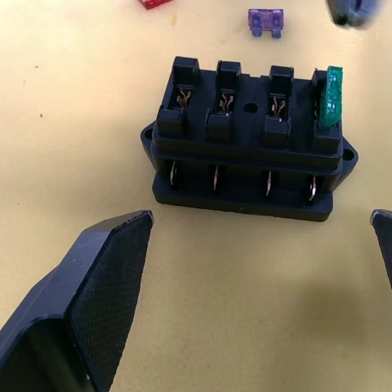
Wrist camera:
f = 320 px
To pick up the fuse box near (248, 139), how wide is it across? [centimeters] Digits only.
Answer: 4.8
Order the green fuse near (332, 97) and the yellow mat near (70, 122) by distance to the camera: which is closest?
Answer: green fuse
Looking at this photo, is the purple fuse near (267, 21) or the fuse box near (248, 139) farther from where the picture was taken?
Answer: purple fuse
